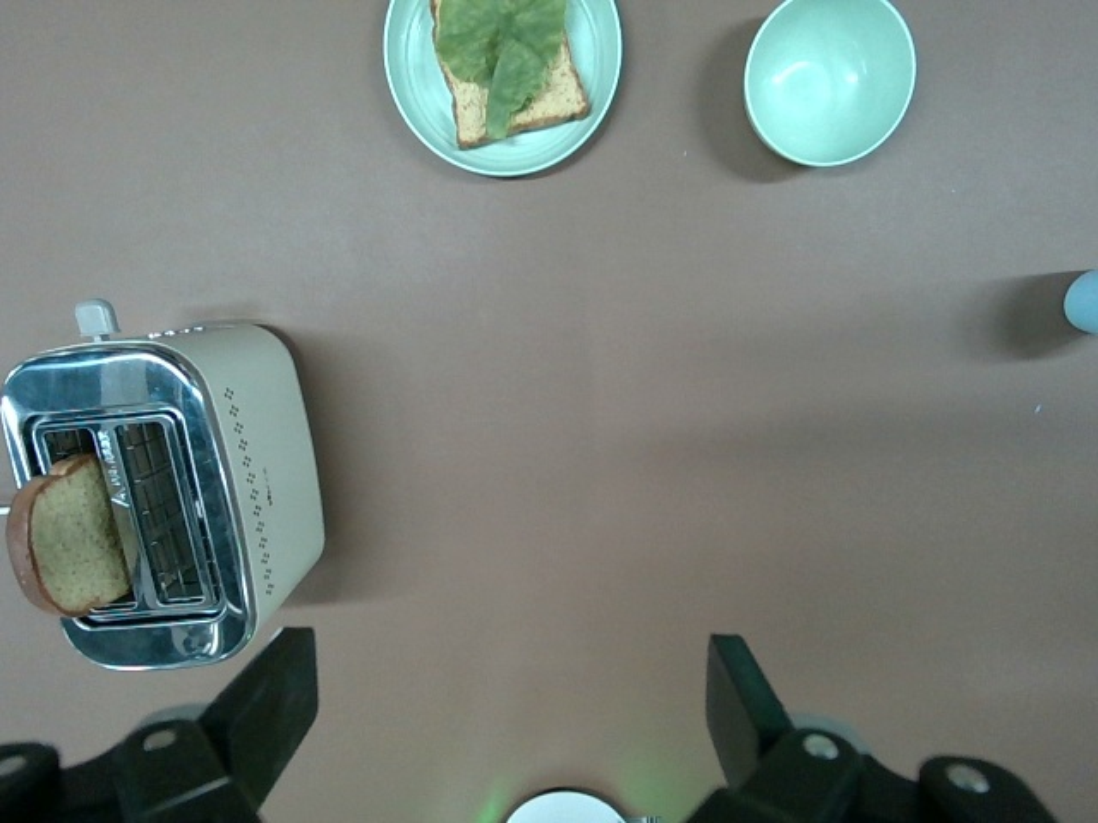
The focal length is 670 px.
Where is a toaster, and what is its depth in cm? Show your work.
Position in the image: (193, 419)
Endpoints: (137, 338), (202, 663)
Apparent size = sqrt((202 - 137)**2 + (663 - 338)**2) = 331 px
True size ~ 24.8 cm
Depth = focal length * true size / apparent size = 670 * 24.8 / 331 = 50.2 cm
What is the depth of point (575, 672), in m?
0.698
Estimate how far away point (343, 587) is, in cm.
68.1
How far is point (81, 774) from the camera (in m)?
0.104
